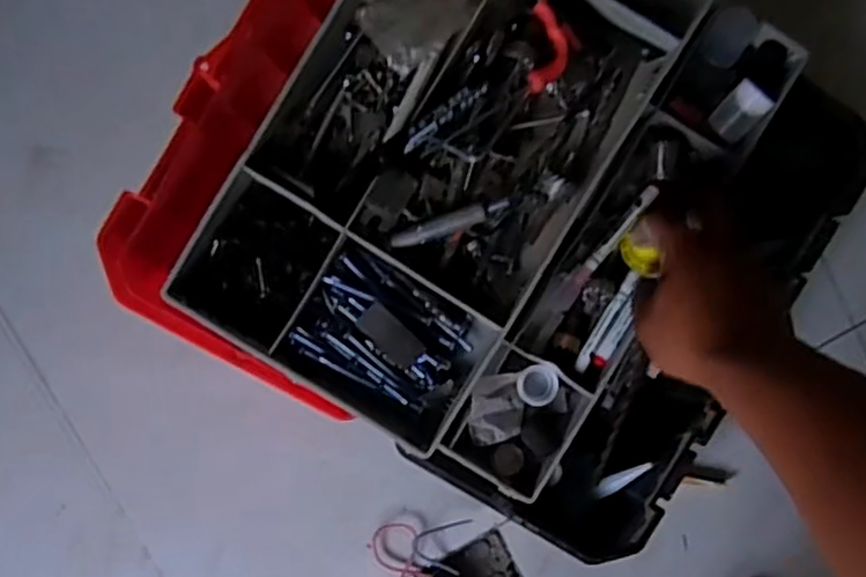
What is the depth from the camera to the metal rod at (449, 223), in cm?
49.3
